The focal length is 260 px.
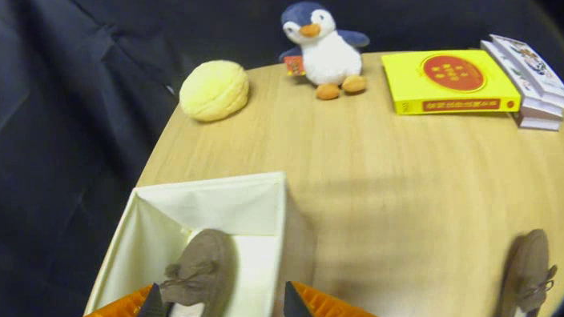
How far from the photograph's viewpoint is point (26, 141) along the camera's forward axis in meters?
0.509

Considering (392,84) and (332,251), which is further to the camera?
(392,84)

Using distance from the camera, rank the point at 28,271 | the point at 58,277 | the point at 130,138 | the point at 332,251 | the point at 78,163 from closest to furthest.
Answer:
1. the point at 332,251
2. the point at 28,271
3. the point at 58,277
4. the point at 78,163
5. the point at 130,138

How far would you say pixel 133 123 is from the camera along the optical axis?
93.0cm

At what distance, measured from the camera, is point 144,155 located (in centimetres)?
99.9

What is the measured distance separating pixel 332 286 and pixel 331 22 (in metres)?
0.522

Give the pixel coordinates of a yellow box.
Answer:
(449, 81)

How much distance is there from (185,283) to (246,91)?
0.476 m

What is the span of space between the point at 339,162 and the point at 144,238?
331 millimetres

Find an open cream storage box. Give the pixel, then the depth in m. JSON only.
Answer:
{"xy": [251, 205], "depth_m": 0.282}

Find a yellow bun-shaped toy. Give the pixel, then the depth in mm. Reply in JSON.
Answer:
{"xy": [214, 90], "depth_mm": 536}

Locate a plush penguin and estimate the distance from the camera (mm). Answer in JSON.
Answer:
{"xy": [325, 50], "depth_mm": 488}

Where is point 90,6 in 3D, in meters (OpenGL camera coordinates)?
(-0.631, 0.689, -0.615)

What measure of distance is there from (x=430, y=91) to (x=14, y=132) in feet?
3.440

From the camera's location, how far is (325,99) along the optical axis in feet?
1.790

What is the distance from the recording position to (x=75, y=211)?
2.177ft

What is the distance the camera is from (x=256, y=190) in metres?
0.253

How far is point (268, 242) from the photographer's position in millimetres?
358

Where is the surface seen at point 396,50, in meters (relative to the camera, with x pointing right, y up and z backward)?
(0.354, 0.359, -0.656)

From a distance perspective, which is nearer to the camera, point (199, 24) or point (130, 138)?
point (199, 24)

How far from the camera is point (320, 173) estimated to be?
0.437 meters
